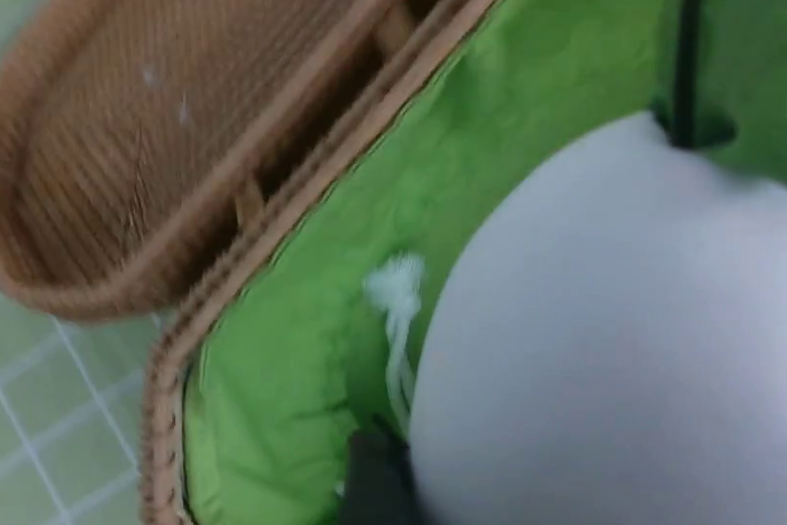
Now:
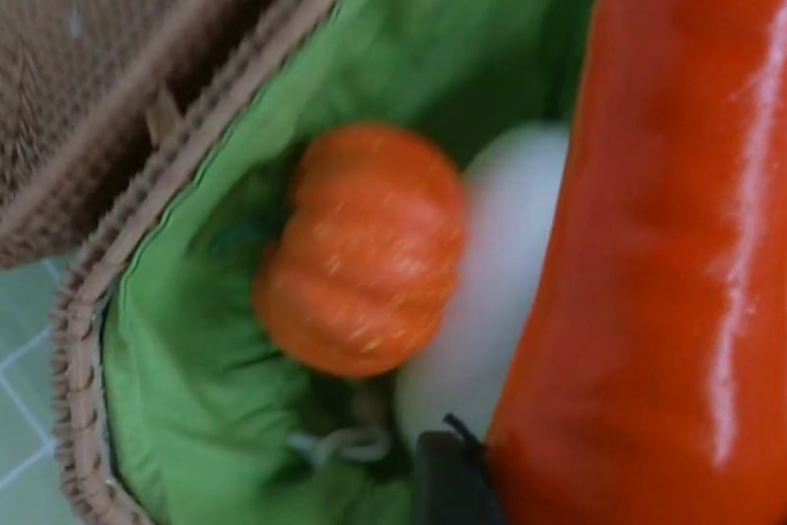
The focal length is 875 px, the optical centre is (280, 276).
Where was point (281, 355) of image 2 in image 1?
[333, 411]
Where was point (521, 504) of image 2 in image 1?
on the gripper
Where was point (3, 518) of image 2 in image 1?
out of view
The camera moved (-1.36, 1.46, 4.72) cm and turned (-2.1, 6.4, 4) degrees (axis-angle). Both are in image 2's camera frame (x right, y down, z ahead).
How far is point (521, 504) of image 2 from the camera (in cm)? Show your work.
In image 1: it moves with the camera, so can't triangulate
Depth by eye ≈ 9.7 cm
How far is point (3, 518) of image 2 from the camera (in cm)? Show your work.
In image 1: out of view, so can't triangulate
Depth by eye ≈ 38.4 cm
